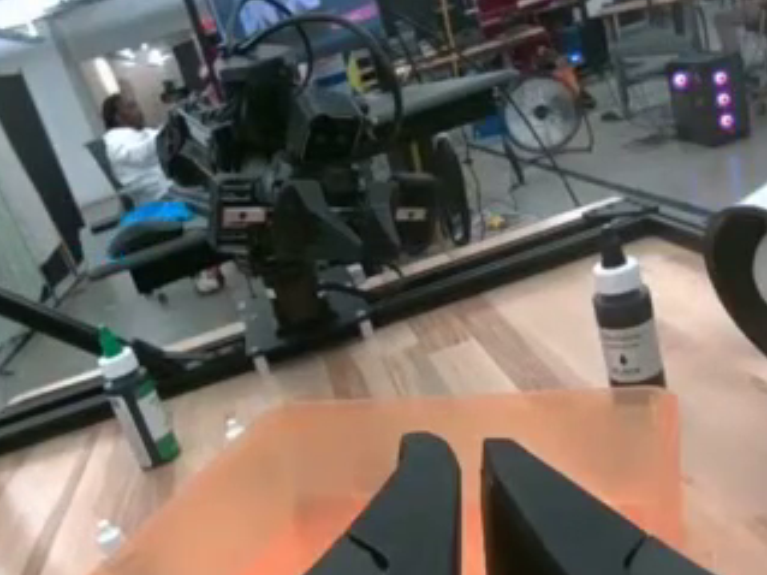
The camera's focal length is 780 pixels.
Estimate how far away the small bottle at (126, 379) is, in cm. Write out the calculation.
Real size ≈ 11.6 cm
Edges: (104, 327), (161, 462)
Size in the image = √((161 - 104)² + (462 - 327)²) = 147 px
Depth = focal length · real size / size in the image = 780 · 11.6 / 147 = 61.6 cm
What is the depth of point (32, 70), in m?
4.319
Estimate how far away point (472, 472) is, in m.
0.448
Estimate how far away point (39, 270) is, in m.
4.258
